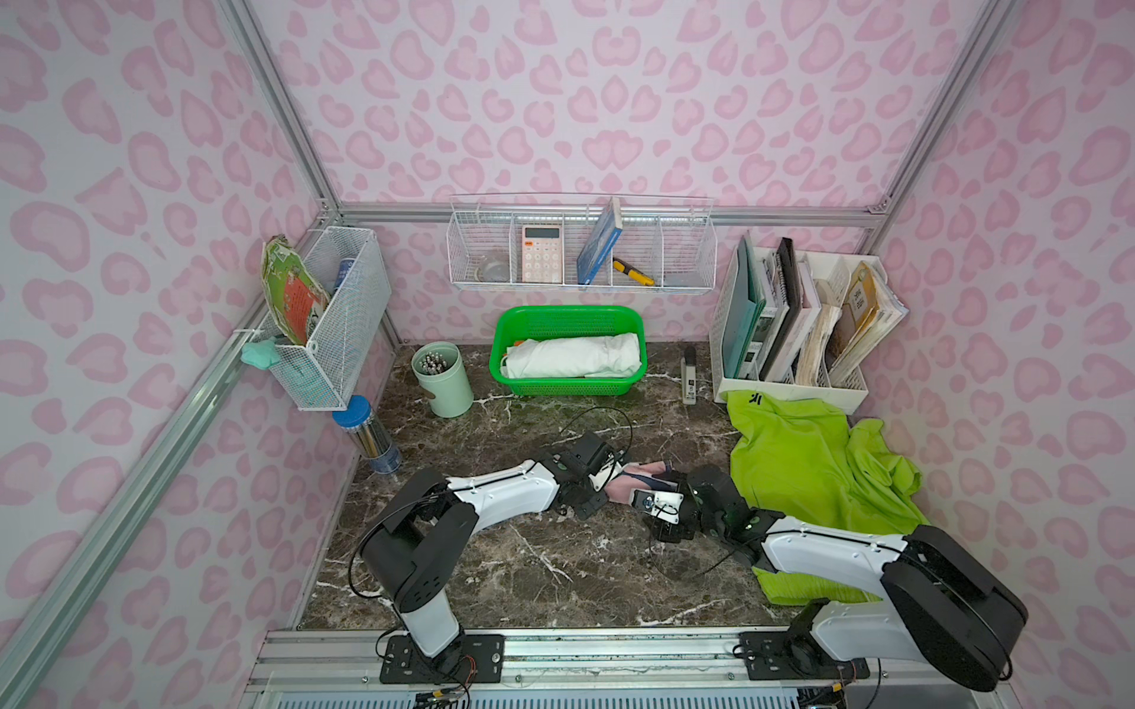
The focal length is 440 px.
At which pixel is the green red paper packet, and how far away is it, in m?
(295, 298), 0.774 m
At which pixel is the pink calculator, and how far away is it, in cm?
(542, 246), 96.1 cm
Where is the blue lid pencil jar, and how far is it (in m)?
(359, 418), 0.834 m
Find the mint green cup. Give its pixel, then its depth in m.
(439, 366), 0.944 m
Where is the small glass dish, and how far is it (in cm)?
(494, 270), 95.5 cm
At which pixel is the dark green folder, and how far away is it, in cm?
(747, 305), 87.1 cm
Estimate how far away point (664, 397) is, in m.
1.108
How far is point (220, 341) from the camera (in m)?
0.687
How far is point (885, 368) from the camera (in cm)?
102.0
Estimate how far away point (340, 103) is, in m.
0.816
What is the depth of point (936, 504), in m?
0.872
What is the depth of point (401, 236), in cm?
103.9
